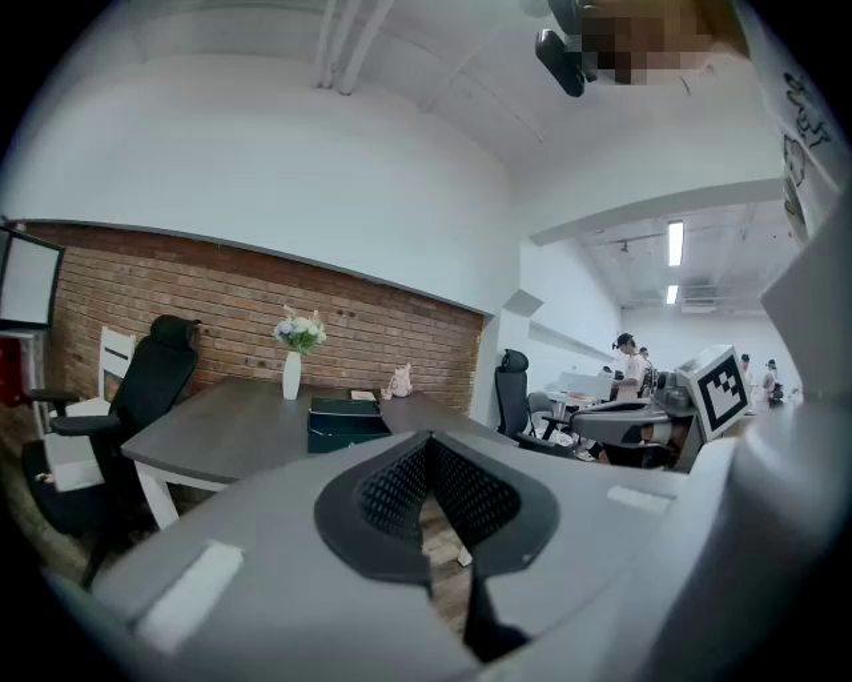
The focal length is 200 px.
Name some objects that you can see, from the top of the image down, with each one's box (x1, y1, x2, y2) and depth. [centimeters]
- black office chair: [495, 349, 572, 457]; 142.0 cm
- white flower vase: [282, 350, 302, 400]; 77.6 cm
- pink animal figurine: [389, 364, 413, 397]; 115.9 cm
- dark green box: [308, 398, 390, 454]; 59.4 cm

